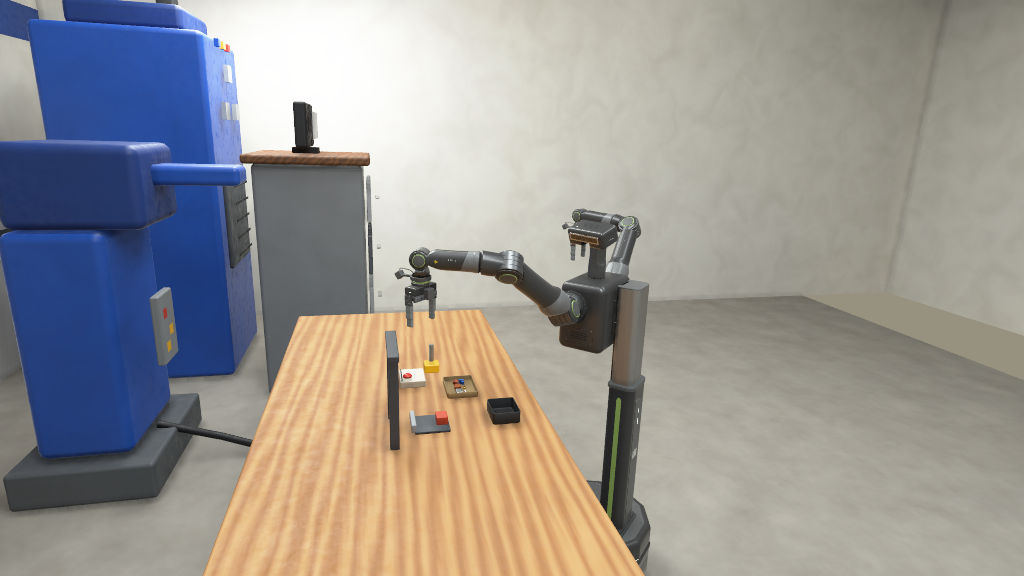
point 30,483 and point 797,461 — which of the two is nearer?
point 30,483

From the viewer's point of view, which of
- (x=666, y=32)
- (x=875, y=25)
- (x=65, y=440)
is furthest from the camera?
(x=875, y=25)

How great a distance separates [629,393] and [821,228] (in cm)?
606.2

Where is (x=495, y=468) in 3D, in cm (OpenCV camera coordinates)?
(-5.0, 55.0, 176.2)

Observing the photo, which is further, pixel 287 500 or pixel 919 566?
pixel 919 566

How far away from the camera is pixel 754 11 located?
6.233 metres

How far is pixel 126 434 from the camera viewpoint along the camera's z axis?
2.933m

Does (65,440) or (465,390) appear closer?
(465,390)

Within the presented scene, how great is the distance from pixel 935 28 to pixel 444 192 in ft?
20.030

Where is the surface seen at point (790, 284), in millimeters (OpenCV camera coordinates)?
(3500, -44, 7259)

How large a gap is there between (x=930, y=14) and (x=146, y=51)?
8.016m

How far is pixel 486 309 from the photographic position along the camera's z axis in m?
6.304

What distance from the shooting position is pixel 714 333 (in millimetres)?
5776

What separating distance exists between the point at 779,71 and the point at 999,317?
3587mm

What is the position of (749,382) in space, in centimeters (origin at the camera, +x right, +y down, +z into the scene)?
(190.2, 75.7, 462.6)

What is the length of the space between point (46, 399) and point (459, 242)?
12.732ft

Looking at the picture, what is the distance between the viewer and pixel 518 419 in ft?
6.683

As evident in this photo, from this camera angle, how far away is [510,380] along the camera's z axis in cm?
239.5

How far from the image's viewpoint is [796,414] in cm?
410.7

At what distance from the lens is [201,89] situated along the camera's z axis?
3871mm

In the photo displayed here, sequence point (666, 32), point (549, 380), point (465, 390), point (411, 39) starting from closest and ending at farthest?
point (465, 390) < point (549, 380) < point (411, 39) < point (666, 32)

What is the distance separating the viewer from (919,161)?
713.7 centimetres

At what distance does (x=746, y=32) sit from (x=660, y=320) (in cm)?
327.0
